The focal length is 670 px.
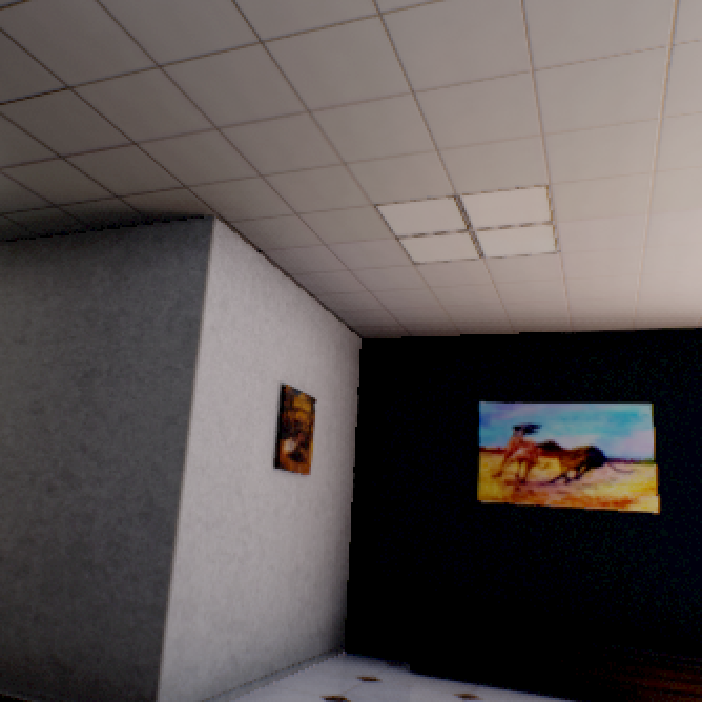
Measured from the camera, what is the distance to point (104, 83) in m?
2.97

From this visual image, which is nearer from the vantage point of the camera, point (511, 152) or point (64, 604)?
point (511, 152)

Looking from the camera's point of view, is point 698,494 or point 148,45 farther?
point 698,494

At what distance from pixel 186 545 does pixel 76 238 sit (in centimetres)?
231

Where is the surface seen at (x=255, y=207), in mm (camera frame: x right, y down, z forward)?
(-612, -903, 4141)

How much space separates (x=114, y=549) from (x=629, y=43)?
3.65m

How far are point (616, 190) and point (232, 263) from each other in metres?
2.38

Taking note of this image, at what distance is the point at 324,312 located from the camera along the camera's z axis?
20.0 feet

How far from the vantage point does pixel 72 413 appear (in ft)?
14.0

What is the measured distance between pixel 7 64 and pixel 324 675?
15.3 feet

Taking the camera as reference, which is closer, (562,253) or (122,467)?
(122,467)

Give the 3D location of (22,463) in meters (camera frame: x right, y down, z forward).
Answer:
(-2.19, 0.74, 4.31)

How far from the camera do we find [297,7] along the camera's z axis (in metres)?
2.49

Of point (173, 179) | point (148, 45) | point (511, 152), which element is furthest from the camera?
point (173, 179)

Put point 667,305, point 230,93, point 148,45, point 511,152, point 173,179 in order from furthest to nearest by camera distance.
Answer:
1. point 667,305
2. point 173,179
3. point 511,152
4. point 230,93
5. point 148,45

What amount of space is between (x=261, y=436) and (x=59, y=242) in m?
2.03

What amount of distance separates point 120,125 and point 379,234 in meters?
1.82

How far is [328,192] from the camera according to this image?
3916 mm

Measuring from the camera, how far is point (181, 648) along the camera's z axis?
3.83 meters

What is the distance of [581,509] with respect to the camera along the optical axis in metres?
5.98

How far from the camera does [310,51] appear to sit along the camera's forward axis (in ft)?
8.95

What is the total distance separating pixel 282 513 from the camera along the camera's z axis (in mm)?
5143

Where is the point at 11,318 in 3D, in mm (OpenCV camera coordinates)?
(-2468, -238, 4676)
